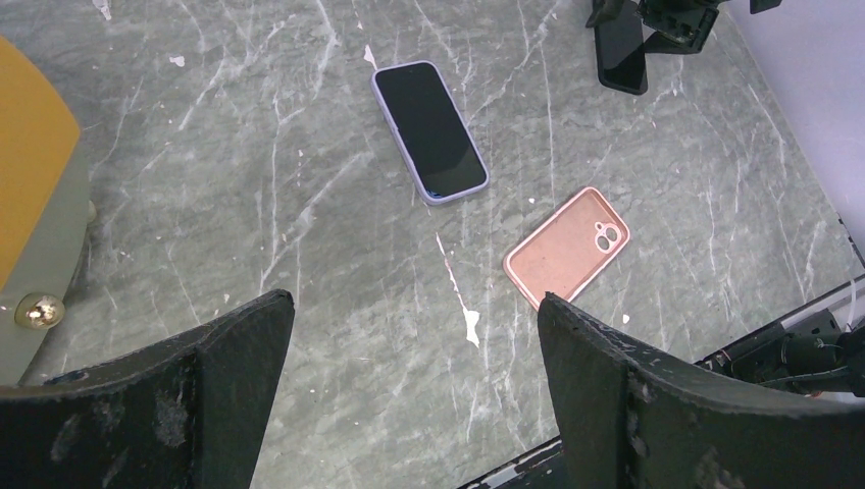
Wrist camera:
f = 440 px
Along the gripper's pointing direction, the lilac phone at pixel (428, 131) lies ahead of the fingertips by 28.7 cm.
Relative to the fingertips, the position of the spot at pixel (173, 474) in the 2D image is lower.
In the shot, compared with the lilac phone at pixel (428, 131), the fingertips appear lower.
